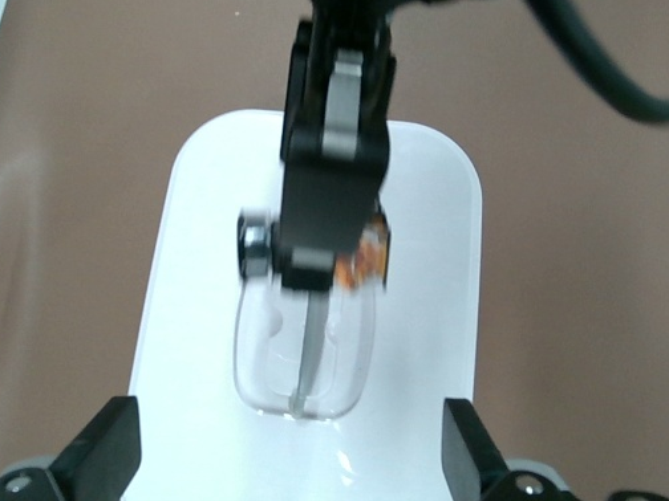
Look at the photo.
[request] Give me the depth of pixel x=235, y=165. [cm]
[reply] 39 cm
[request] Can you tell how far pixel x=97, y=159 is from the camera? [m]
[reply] 0.56 m
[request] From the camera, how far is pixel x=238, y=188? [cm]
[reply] 39 cm
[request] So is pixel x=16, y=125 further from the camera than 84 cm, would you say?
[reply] No
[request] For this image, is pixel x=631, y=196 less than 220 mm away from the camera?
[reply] No
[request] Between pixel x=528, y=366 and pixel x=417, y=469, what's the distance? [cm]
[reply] 21 cm
